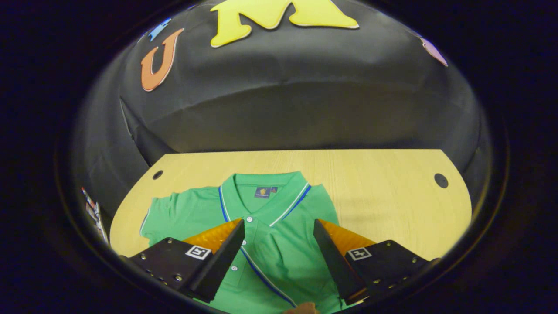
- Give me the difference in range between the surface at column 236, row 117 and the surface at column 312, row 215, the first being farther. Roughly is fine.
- 12 centimeters
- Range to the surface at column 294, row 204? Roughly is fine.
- 23 centimeters
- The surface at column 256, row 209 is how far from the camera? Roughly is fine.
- 24 centimeters
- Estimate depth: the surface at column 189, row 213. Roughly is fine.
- 22 centimeters
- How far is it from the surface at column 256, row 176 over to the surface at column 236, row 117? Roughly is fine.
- 17 centimeters
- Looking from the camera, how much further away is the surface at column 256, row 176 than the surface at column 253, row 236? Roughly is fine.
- 11 centimeters
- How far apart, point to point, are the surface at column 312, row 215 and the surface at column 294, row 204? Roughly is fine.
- 4 centimeters
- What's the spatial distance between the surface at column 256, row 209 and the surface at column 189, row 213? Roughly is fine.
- 14 centimeters
